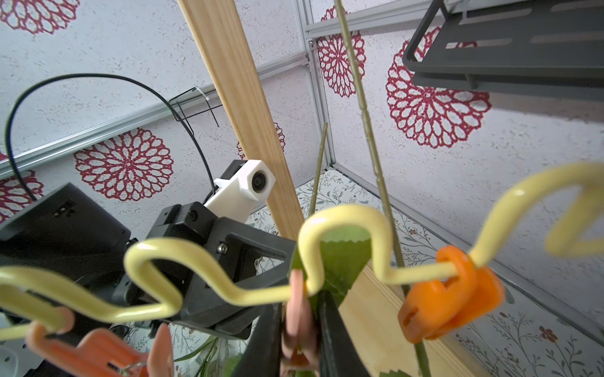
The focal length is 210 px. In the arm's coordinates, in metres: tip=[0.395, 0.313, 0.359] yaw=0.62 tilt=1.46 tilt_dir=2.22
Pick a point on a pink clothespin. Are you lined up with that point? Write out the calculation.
Pink clothespin: pixel (297, 287)
Spot straight below the gripper: (300, 304)
Gap right in the image ≈ 0.004 m
Gap up in the image ≈ -0.005 m (measured in the arm's xy plane; from this camera angle, the point appears above the landing spot)
Image right, in the arm's axes = (cos(yaw), sin(yaw)) = (cos(0.62), sin(0.62)) = (0.814, 0.581)
Image up, in the arm's axes = (-sin(yaw), cos(yaw)) = (-0.581, 0.814)
Move = gap right · image right + gap up · image up = 0.004 · (0.814, 0.581) + (-0.005) · (-0.581, 0.814) = (0.006, -0.002) m
New position = tip + move = (0.395, 0.313) + (0.006, -0.002) = (0.401, 0.311) m
Length of the move = √(0.006² + (-0.002)²) = 0.006 m
Lined up (within 0.02 m)? 0.006 < 0.02, so yes
